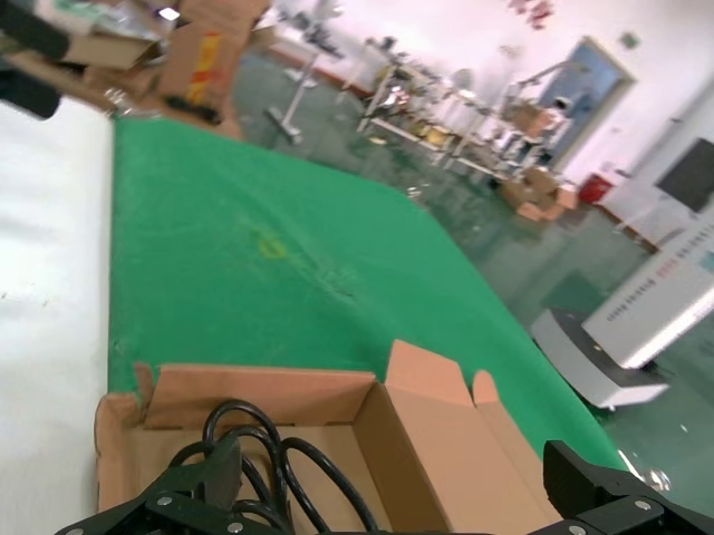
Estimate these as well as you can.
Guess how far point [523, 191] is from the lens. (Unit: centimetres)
I'd say 475.0 centimetres.
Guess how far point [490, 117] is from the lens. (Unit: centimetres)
About 483.5 centimetres.
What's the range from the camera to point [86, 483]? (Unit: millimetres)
It's about 258 millimetres away.
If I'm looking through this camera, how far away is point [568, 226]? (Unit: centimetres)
That's 506.2 centimetres.
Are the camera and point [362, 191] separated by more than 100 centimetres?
No.
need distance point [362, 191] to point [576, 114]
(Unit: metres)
~5.681 metres
